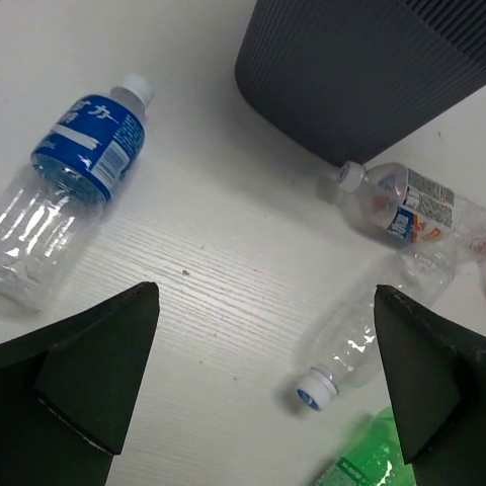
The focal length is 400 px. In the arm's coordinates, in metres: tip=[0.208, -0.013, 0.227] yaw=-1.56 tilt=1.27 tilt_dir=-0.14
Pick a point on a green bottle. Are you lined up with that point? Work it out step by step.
Green bottle: pixel (373, 463)
Going straight down, the gripper lands at: (163, 346)
Error right in the picture ≈ 0.171 m
Error up in the picture ≈ -0.092 m
Picture right, in the arm's axes = (cos(yaw), sin(yaw)) = (cos(-1.56), sin(-1.56)) = (0.011, -1.000)
Picture up, in the arm's axes = (-sin(yaw), cos(yaw)) = (1.000, 0.011)
Move = error right · picture right + error up · picture up = 0.171 · (0.011, -1.000) + (-0.092) · (1.000, 0.011) = (-0.090, -0.172) m
Goal = tip + move = (0.208, -0.013) + (-0.090, -0.172) = (0.118, -0.185) m
Distance to move = √((-0.090)² + (-0.172)²) = 0.194 m
Lined up (within 0.02 m)? 0.194 ≥ 0.02, so no
